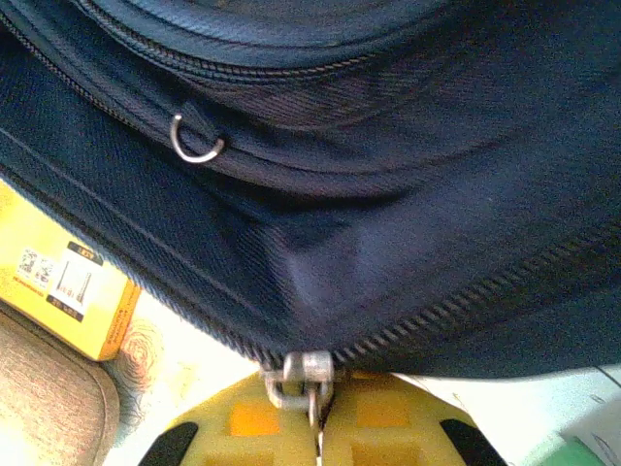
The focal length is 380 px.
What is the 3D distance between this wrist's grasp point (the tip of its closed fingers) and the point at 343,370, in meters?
0.016

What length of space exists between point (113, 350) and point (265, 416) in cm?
17.7

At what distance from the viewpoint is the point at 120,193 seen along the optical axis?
9.7cm

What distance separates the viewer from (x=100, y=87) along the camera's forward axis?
11.1cm

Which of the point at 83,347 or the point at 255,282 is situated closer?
the point at 255,282

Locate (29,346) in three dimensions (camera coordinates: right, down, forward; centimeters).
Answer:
(-15.7, 6.3, 20.7)

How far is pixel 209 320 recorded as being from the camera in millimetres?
82

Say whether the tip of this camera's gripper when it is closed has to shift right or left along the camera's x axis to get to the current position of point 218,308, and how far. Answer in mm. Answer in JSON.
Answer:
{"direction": "left", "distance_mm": 22}

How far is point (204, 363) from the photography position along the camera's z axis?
0.629ft

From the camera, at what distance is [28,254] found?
23.7cm

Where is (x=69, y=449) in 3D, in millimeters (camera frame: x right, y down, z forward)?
(-121, 107, 186)

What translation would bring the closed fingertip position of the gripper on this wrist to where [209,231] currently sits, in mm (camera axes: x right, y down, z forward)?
(-28, -36, 6)

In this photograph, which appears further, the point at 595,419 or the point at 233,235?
the point at 595,419

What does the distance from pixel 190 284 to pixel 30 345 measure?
0.185m

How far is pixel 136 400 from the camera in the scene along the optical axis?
0.203 meters

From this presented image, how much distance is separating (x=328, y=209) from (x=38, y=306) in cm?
21.3

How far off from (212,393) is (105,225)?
12.6 cm

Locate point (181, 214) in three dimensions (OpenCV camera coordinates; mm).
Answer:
(-34, -5, 99)

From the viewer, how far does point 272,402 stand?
0.232 ft

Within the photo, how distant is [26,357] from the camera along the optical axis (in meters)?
0.204

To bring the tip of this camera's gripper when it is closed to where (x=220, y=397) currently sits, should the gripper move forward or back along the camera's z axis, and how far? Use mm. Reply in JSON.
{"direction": "back", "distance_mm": 22}

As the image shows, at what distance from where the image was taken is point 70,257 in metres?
0.223

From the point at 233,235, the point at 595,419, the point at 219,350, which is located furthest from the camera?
the point at 219,350

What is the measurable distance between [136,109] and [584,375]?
0.173 m

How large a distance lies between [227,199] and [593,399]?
14.2cm

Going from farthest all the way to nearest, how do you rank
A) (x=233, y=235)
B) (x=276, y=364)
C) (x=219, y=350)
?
(x=219, y=350) → (x=233, y=235) → (x=276, y=364)
